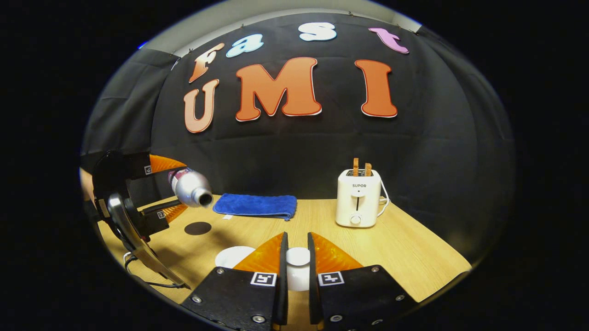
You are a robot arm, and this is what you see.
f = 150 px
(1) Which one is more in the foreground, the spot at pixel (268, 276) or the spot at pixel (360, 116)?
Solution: spot at pixel (268, 276)
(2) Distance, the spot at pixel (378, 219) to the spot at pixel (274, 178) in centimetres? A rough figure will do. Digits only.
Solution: 44
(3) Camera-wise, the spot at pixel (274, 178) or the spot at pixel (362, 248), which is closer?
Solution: spot at pixel (362, 248)
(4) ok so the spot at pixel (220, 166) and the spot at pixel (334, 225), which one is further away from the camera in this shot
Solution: spot at pixel (220, 166)
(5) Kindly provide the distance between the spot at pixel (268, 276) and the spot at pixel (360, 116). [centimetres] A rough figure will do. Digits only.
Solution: 57
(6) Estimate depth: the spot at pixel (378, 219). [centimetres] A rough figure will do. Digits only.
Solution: 38
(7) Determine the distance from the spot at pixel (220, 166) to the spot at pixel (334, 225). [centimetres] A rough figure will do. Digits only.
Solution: 59
